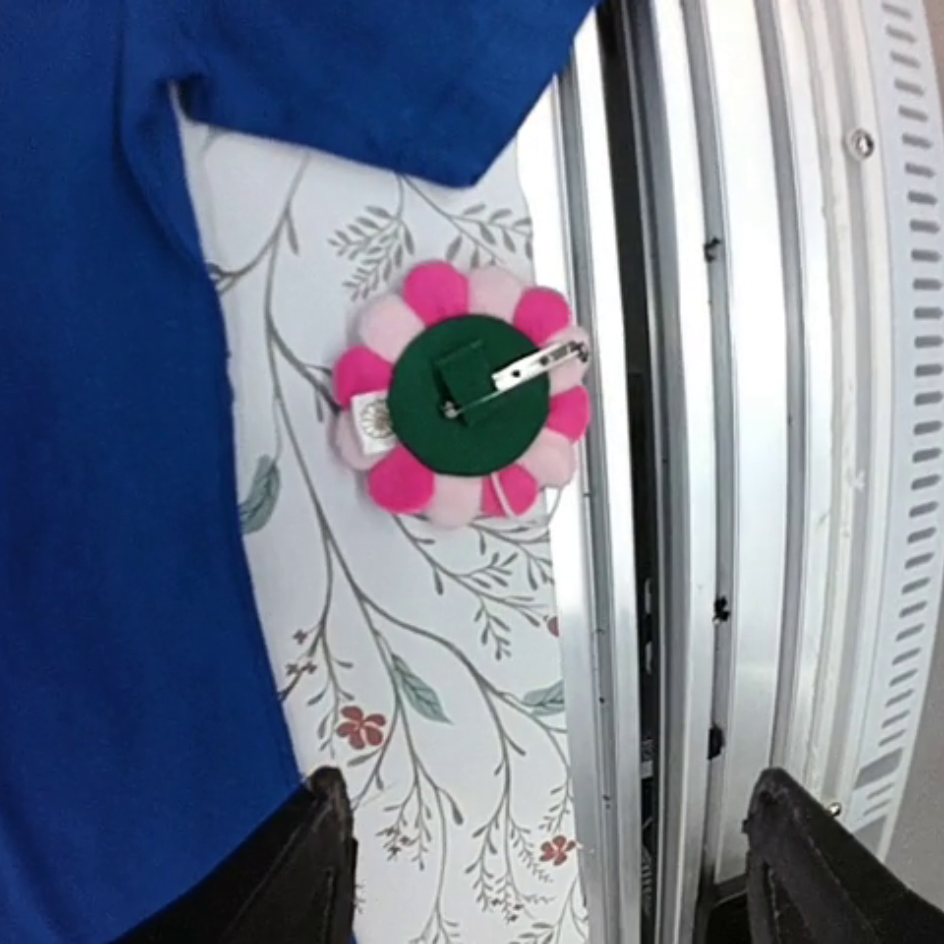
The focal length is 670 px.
Input: Compute the x-y correction (tool frame, no approach) needed to point the gripper at the pink flower brooch. Report lengths in cm.
Output: 2.2 centimetres left and 3.3 centimetres up.
Input: Is the blue cloth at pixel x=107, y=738 leftward or rightward of the gripper?
Output: Left.
